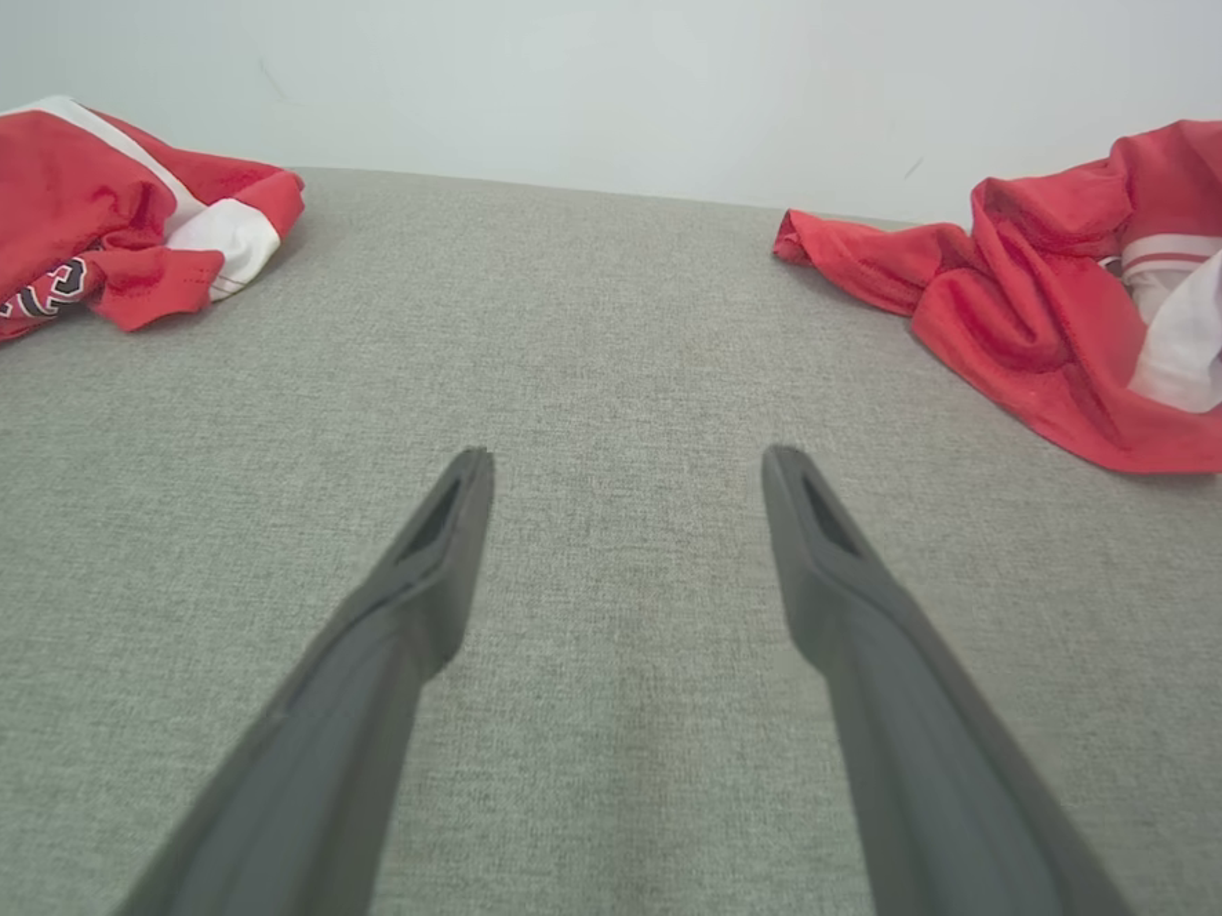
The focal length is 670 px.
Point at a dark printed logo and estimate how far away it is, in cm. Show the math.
Pixel: (68, 282)
Edges: (13, 318), (87, 271)
Apparent size = √((87 - 13)² + (318 - 271)²) = 88 px
True size ≈ 3.6 cm
Distance = focal length · true size / apparent size = 670 · 3.6 / 88 = 27.4 cm
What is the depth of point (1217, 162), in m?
0.28
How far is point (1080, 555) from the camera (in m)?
0.22
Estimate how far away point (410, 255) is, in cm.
34.3
